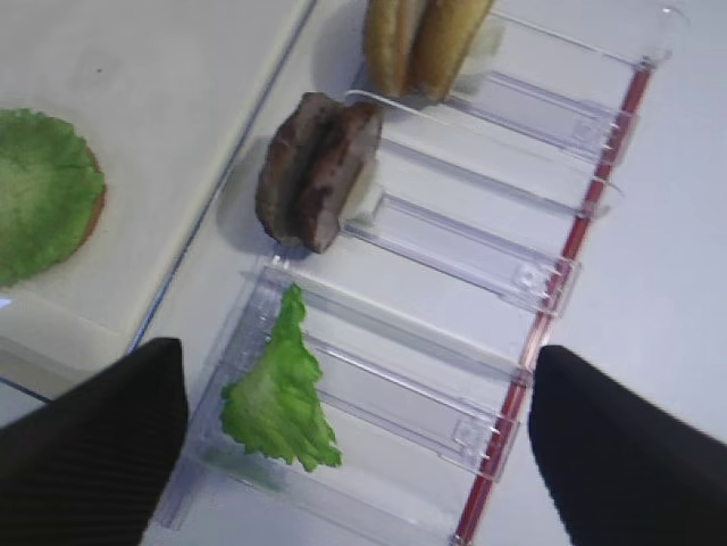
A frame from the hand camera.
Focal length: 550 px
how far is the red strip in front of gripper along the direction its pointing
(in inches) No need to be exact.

8

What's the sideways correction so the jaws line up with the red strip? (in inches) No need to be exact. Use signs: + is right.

4

